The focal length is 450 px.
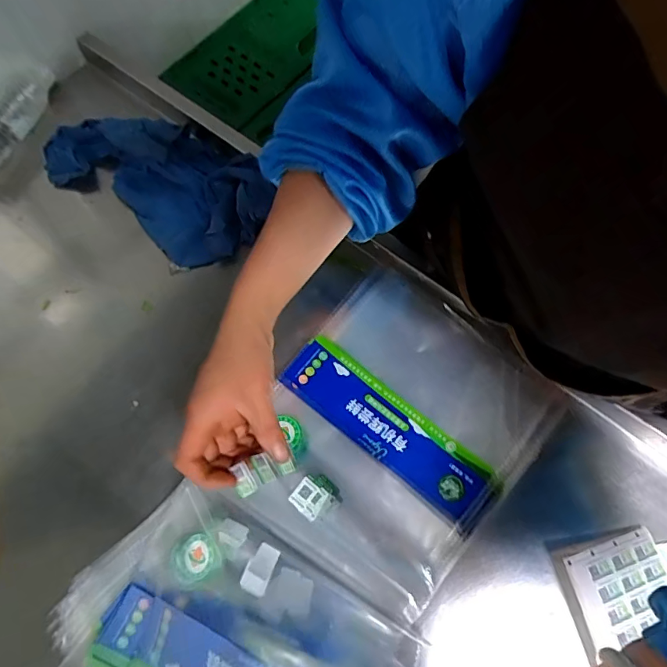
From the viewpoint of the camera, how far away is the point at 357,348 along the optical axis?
0.538 m

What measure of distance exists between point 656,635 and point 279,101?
854 millimetres

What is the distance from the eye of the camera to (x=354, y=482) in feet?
1.592

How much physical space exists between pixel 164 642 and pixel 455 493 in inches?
12.43

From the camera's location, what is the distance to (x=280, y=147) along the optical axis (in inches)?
14.43

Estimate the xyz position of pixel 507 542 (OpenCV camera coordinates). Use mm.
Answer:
(181, 217, 468)

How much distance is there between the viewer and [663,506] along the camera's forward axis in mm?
480

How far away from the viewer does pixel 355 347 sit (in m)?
0.539

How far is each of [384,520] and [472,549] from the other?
9.2 centimetres

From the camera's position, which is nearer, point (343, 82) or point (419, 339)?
point (343, 82)

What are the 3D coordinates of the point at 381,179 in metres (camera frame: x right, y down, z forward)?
(0.039, -0.124, 0.363)

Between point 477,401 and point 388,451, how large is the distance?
0.116 meters

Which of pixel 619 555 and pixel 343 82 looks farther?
pixel 619 555

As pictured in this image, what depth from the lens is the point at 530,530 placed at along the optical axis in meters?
0.474

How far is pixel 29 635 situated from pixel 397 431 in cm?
97.0

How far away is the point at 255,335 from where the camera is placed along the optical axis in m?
0.361

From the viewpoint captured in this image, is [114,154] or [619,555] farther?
[114,154]

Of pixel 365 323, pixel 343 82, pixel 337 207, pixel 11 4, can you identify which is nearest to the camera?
pixel 343 82

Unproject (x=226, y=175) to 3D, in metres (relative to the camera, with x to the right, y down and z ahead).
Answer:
(-0.135, -0.199, 0.568)

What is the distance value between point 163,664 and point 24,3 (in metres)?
0.817

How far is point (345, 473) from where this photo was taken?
488 mm

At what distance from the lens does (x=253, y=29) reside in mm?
903

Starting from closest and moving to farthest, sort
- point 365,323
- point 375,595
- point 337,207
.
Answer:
point 337,207 → point 375,595 → point 365,323
